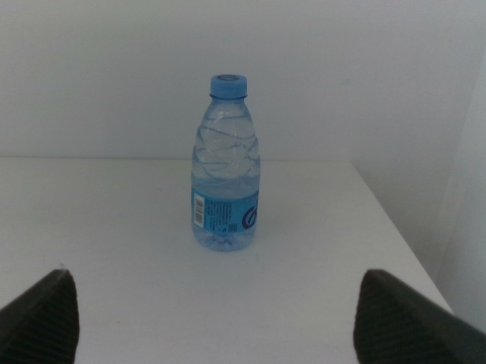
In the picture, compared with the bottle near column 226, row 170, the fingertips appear lower.
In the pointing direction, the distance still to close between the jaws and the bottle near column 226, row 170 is 28.7 centimetres.
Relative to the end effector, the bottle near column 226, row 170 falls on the right.
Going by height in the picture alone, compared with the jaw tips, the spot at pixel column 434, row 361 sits lower.
